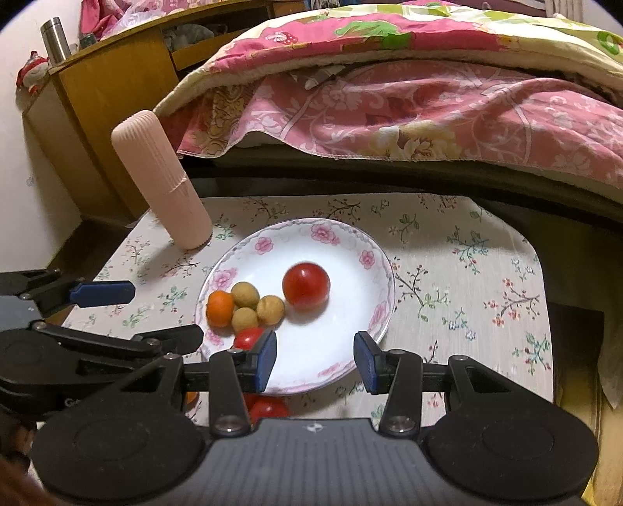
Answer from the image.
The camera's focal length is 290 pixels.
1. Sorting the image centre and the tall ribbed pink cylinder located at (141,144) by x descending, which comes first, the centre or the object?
the centre
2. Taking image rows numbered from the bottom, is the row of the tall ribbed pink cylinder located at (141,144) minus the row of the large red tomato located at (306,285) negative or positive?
positive
